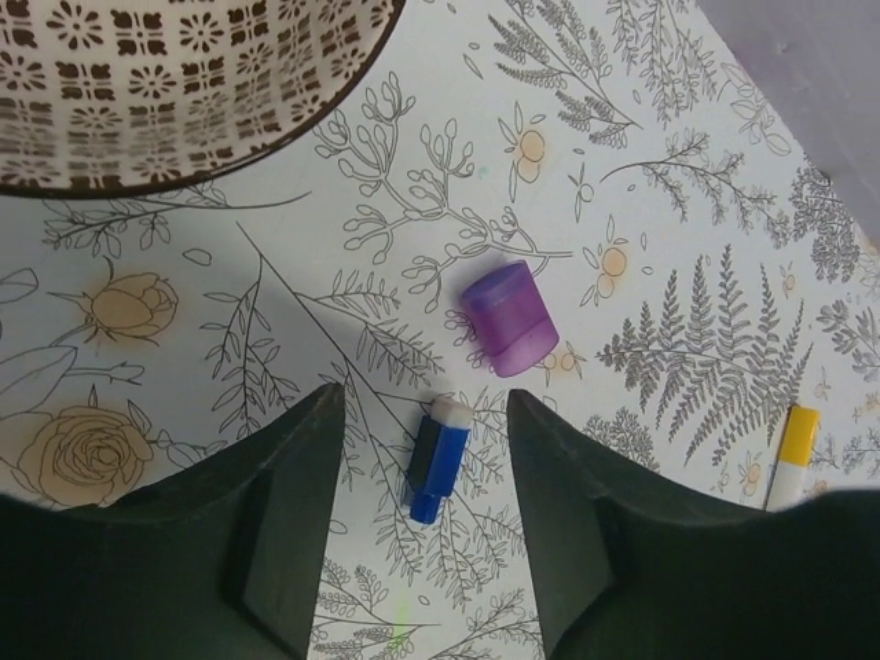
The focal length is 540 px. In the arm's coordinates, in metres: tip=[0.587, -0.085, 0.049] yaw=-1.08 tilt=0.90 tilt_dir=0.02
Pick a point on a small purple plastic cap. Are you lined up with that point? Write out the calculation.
Small purple plastic cap: pixel (502, 303)
Spot straight below the gripper: (385, 384)
Error right in the image ~ 0.034 m
Error up in the image ~ 0.026 m
Image right, in the arm's axes = (cos(yaw), sin(yaw)) = (cos(-1.08), sin(-1.08)) = (0.471, -0.882)
Image up, in the arm's axes = (-sin(yaw), cos(yaw)) = (0.882, 0.471)
Move = error right * image right + error up * image up = 0.034 * (0.471, -0.882) + 0.026 * (0.882, 0.471) = (0.039, -0.018) m
Target = tip + move = (0.587, -0.085) + (0.039, -0.018) = (0.626, -0.103) m
Length of the move = sqrt(0.039**2 + (-0.018)**2) = 0.043 m
Lined up (within 0.02 m)? 0.043 >= 0.02, so no
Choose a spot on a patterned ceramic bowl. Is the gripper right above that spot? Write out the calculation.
Patterned ceramic bowl: pixel (129, 96)
Spot straight below the gripper: (385, 384)
Error right in the image ~ -0.069 m
Error up in the image ~ 0.071 m
Image right, in the arm's axes = (cos(yaw), sin(yaw)) = (cos(-1.08), sin(-1.08)) = (0.471, -0.882)
Image up, in the arm's axes = (-sin(yaw), cos(yaw)) = (0.882, 0.471)
Move = error right * image right + error up * image up = -0.069 * (0.471, -0.882) + 0.071 * (0.882, 0.471) = (0.030, 0.094) m
Target = tip + move = (0.587, -0.085) + (0.030, 0.094) = (0.617, 0.009) m
Length of the move = sqrt(0.030**2 + 0.094**2) = 0.099 m
Lined up (within 0.02 m)? 0.099 >= 0.02, so no
